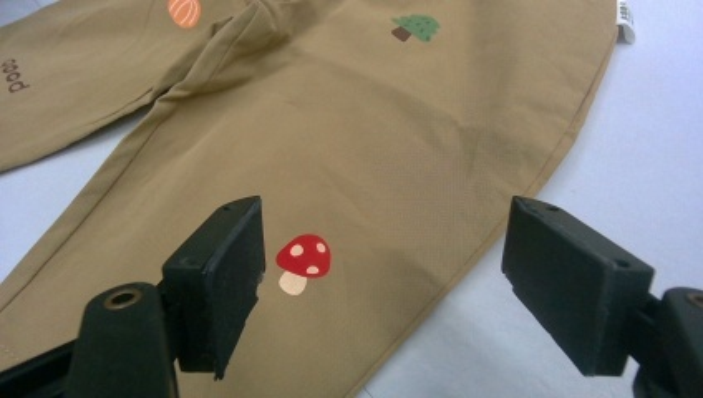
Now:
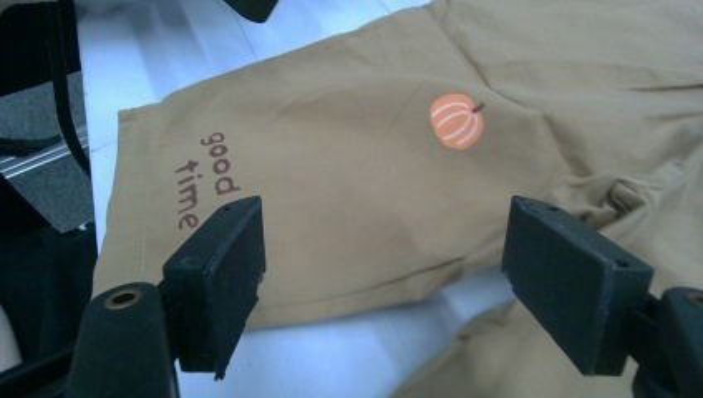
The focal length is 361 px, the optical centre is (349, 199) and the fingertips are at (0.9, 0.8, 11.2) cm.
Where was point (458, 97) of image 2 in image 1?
out of view
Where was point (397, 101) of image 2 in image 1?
[144, 6]
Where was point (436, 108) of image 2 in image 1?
[171, 3]
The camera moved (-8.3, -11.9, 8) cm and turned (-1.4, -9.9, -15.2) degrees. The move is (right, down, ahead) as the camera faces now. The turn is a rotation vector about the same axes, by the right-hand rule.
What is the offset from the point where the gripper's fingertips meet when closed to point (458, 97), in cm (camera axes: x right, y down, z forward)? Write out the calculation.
Match in image 1: out of view, so can't triangulate
Estimated depth ≈ 17.6 cm
Right of the camera = (x − centre x) × depth ÷ focal length = (458 − 349) × 17.6 ÷ 361 = 5.3 cm
Down from the camera = (y − centre y) × depth ÷ focal length = (97 − 199) × 17.6 ÷ 361 = -5.0 cm
Offset = (right, down, depth) − fingertips = (5.3, -5.0, 17.6) − (0.9, 0.8, 11.2) = (4.4, -5.8, 6.4) cm
Between the fingers? no
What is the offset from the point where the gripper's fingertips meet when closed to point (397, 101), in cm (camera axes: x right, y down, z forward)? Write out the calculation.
Match in image 1: (144, 6)
Lens distortion: small
Corrected for the turn = (144, 6) rotated by (1.4, 9.9, 15.2) degrees = (271, -29)
Shift in y = -29 − 101 = -130 px
Pixels from centre = -29 − 199 = -228 px
Depth = (focal length × move down − pixels from centre × move ahead) ÷ shift = (361 × (-11.9) − (-228) × 8) ÷ (-130) = (-4295.9 − (-1824)) ÷ (-130) = -2471.9 ÷ (-130) = 19.0 cm
Right of the camera = (x − centre x) × depth ÷ focal length = (397 − 349) × 19.0 ÷ 361 = 2.5 cm
Down from the camera = (y − centre y) × depth ÷ focal length = (101 − 199) × 19.0 ÷ 361 = -5.2 cm
Offset = (right, down, depth) − fingertips = (2.5, -5.2, 19.0) − (0.9, 0.8, 11.2) = (1.6, -6.0, 7.8) cm
Between the fingers? no
